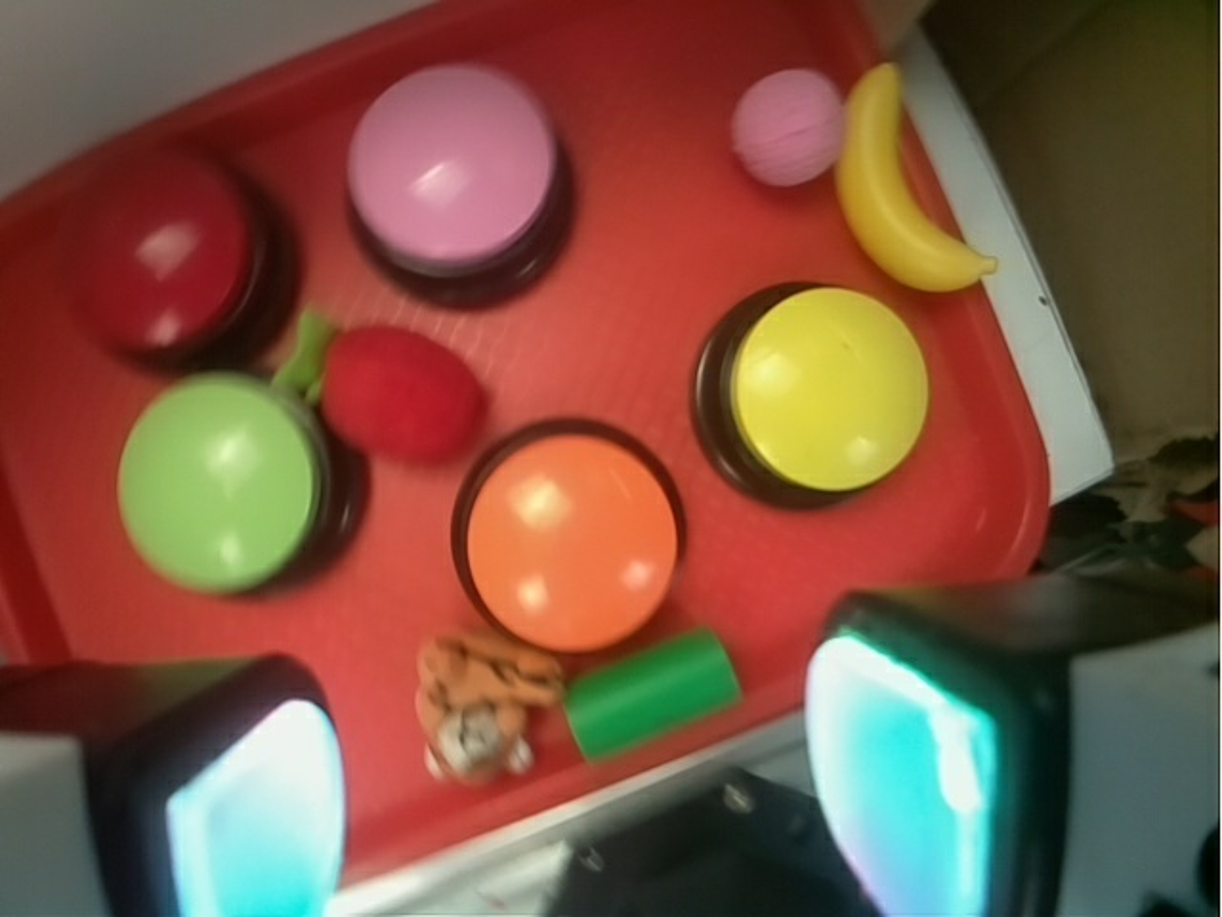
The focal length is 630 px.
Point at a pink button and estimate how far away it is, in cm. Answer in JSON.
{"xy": [453, 167], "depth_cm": 21.7}
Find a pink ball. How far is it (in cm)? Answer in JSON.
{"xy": [789, 128], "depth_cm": 22.5}
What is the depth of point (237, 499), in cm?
21.3
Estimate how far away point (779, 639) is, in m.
0.251
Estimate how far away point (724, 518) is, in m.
0.250
